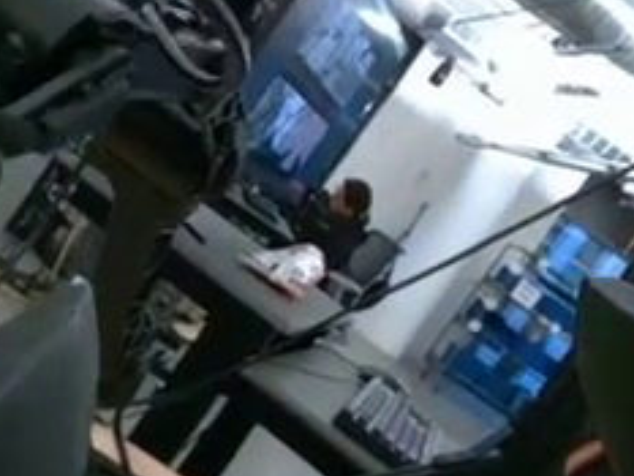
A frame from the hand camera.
<question>How far away from the viewer does pixel column 463, row 167 sit?</question>
<answer>approximately 5.10 m</answer>
<question>i need the depth for pixel column 556, row 77</question>
<answer>approximately 4.88 m</answer>
<question>depth from camera for pixel column 472, row 104</question>
<answer>approximately 5.08 m</answer>
<question>Camera distance of pixel column 608, row 88?</question>
<answer>approximately 4.73 m</answer>
<question>depth check: pixel column 319, row 85 beyond pixel column 493, row 28?</question>
<answer>no</answer>
